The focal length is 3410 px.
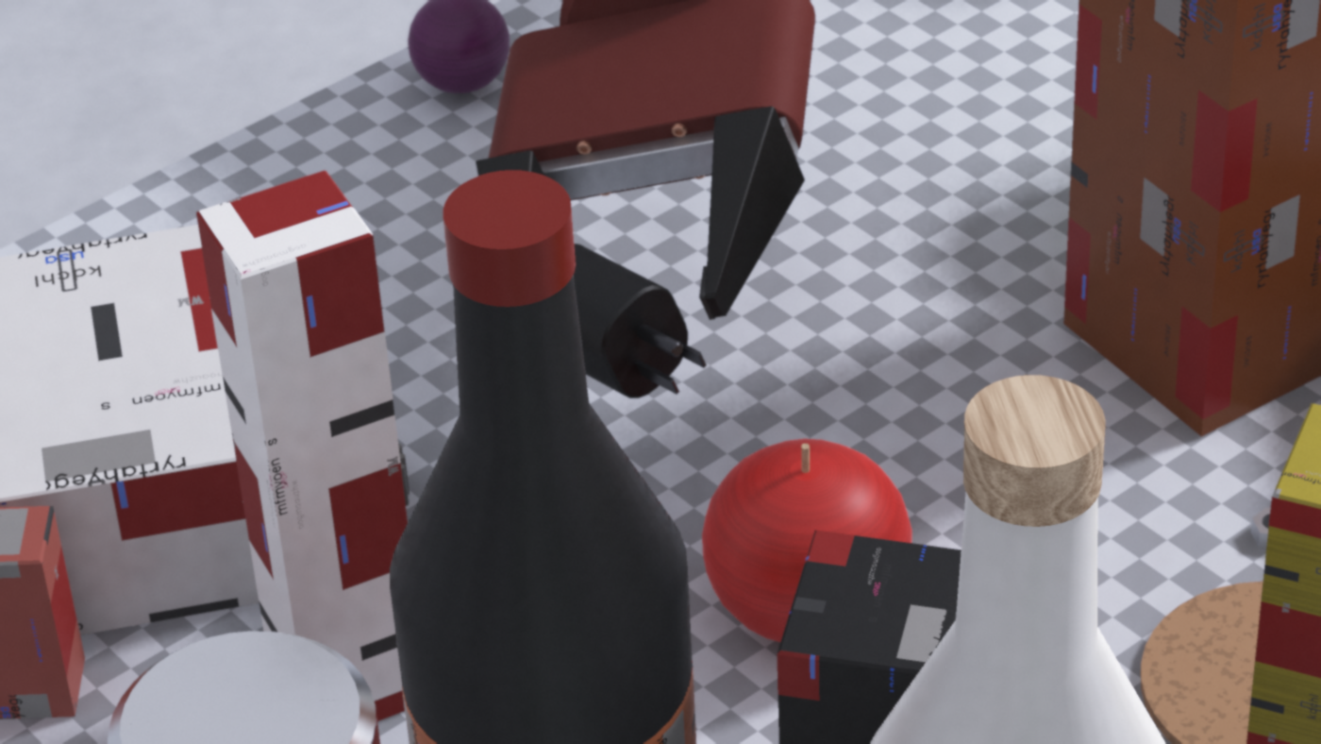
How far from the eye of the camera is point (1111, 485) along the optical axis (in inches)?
45.54

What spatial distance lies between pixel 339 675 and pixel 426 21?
1.426 ft

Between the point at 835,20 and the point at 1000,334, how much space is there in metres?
0.207

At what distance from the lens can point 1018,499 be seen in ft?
2.377

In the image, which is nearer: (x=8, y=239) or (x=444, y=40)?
(x=444, y=40)

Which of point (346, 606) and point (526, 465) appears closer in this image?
point (526, 465)

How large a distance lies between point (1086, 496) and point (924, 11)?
66.9cm

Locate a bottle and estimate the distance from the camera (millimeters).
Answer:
(535,516), 827 millimeters

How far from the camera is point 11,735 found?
1088 mm

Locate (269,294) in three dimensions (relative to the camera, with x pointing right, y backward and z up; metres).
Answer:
(-0.110, -0.963, 0.022)

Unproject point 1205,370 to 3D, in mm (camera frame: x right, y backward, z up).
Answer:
(184, -1154, 0)

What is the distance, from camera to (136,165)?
8.186 ft

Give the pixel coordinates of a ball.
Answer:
(459, 43)

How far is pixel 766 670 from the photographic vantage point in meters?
1.096

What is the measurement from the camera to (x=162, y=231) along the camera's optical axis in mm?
1179

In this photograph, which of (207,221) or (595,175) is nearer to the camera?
(207,221)

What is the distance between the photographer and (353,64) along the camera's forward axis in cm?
258.2

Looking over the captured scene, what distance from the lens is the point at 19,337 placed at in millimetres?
1138

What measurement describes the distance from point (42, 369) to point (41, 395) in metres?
0.013
